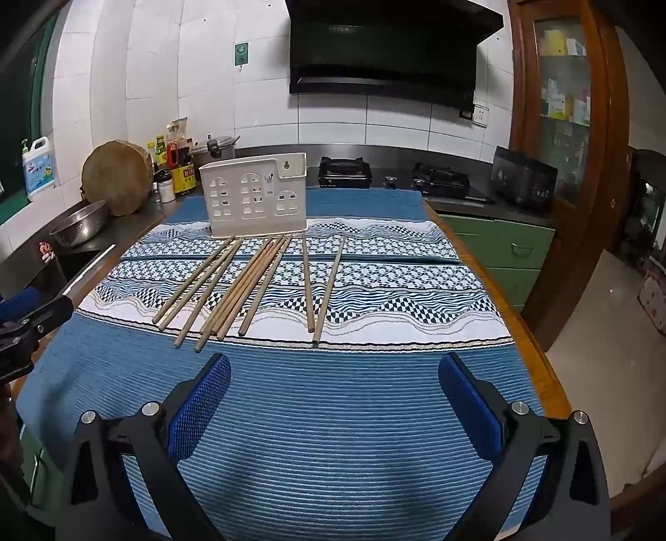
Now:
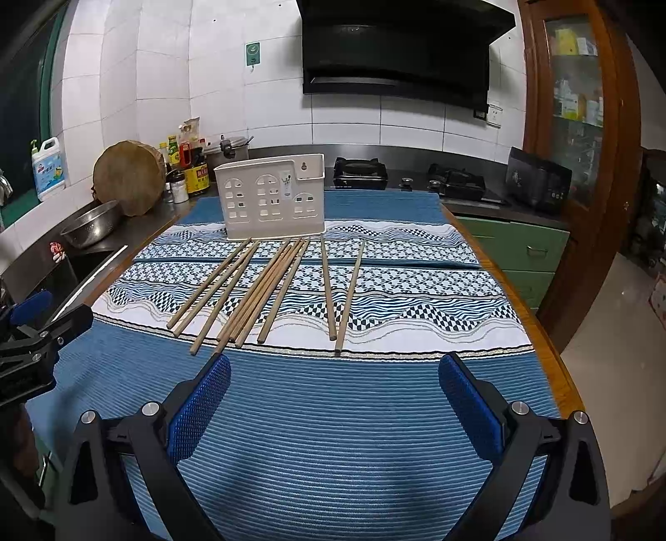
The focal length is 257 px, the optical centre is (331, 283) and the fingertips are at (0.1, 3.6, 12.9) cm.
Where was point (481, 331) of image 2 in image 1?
[459, 323]
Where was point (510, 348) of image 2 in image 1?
[489, 340]
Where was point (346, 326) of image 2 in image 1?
[324, 319]
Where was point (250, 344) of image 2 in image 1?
[232, 336]
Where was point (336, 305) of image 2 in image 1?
[315, 299]
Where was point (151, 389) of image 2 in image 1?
[137, 382]
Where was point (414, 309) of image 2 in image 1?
[392, 302]
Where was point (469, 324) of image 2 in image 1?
[447, 317]
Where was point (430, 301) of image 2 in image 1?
[408, 294]
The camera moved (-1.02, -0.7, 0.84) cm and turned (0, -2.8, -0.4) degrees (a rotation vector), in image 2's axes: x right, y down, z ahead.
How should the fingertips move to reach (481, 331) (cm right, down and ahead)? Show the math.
Match in image 1: (459, 323)
Lens distortion: too large to triangulate
Estimated depth ≈ 26.7 cm
Right of the camera ≈ 18.0 cm
Down from the camera ≈ 5.7 cm
From the fingertips = (right, down, depth) - fingertips = (18.0, 5.7, 26.7) - (0.1, 3.6, 12.9) = (17.9, 2.1, 13.8) cm
If I closed now, would that point be between the fingertips? no
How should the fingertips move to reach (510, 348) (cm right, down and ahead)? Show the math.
Match in image 1: (489, 340)
Lens distortion: too large to triangulate
Estimated depth ≈ 23.8 cm
Right of the camera ≈ 20.8 cm
Down from the camera ≈ 7.6 cm
From the fingertips = (right, down, depth) - fingertips = (20.8, 7.6, 23.8) - (0.1, 3.6, 12.9) = (20.7, 4.0, 10.9) cm
If I closed now, would that point be between the fingertips? no
